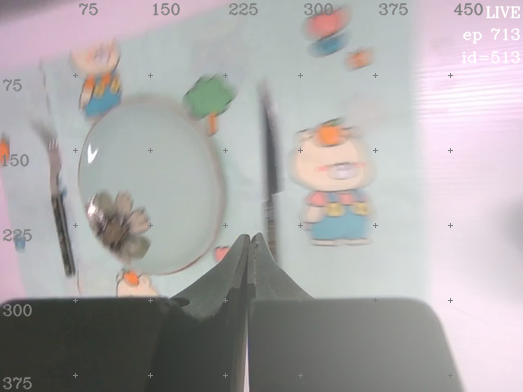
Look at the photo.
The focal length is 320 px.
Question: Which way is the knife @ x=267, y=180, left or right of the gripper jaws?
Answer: right

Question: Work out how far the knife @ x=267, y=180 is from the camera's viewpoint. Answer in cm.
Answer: 32.9 centimeters

